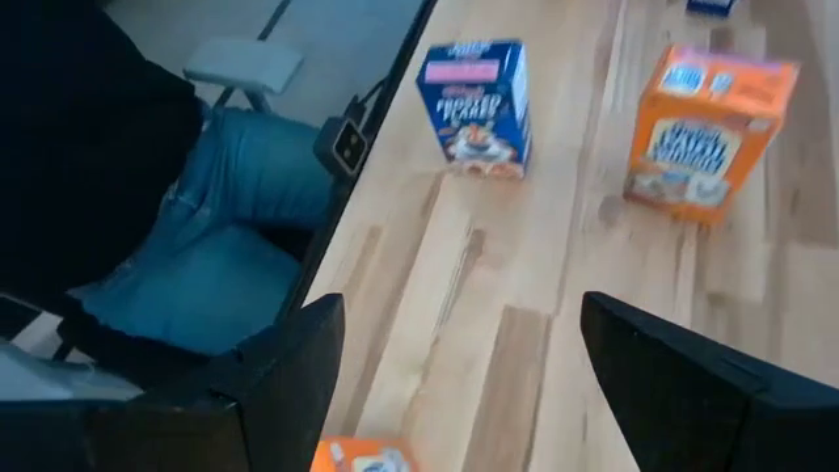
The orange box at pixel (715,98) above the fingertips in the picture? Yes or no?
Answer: Yes.
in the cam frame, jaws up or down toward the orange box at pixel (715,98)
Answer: The answer is up.
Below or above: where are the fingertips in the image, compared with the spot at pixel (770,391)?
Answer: The fingertips appear above the spot at pixel (770,391) in the image.
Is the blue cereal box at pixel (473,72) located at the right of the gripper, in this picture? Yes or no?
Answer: yes
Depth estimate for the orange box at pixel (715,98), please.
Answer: The depth is 24.2 cm.
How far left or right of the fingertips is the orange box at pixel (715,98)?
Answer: Something like 15.4 cm right.
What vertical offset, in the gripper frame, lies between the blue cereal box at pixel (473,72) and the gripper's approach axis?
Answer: You need 5.8 cm up.
